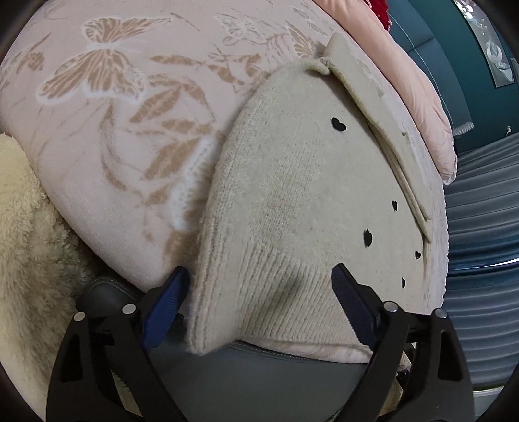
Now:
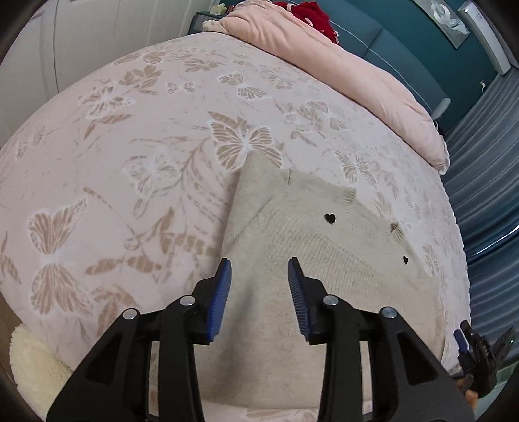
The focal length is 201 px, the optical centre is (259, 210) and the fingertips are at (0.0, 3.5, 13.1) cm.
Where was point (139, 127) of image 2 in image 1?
[229, 2]
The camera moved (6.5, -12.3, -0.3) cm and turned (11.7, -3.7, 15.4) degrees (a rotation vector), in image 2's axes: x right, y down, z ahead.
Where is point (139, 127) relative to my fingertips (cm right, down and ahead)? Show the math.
Same point in image 1: (229, 2)
Lens distortion: too large to triangulate
Depth ≈ 22.7 cm
Right of the camera ≈ -16.7 cm
Down from the camera ≈ -11.7 cm
From the fingertips = (right, down, depth) - fingertips = (-16.7, -11.7, 22.7) - (0.0, 3.5, 13.1) = (-16.7, -15.2, 9.6) cm
Would closing now pinch that exact spot? no
